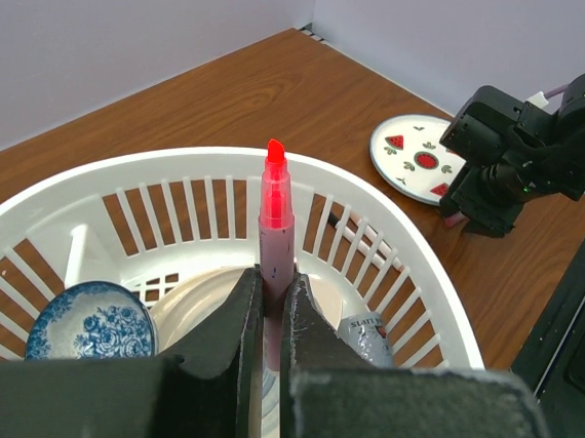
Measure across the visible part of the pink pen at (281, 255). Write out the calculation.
Actual span ≈ 1.1 cm
Edges: (260, 255), (294, 255)
Span in the image = 294 − 260 = 34 px
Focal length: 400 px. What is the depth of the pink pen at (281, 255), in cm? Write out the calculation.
Depth = focal length × actual span / span in the image = 400 × 1.1 / 34 = 12.9 cm
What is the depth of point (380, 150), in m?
0.650
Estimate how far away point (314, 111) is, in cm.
71.2
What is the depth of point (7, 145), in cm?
59.1
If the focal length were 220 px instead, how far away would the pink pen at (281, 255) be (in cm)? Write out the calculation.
Depth = focal length × actual span / span in the image = 220 × 1.1 / 34 = 7.1 cm
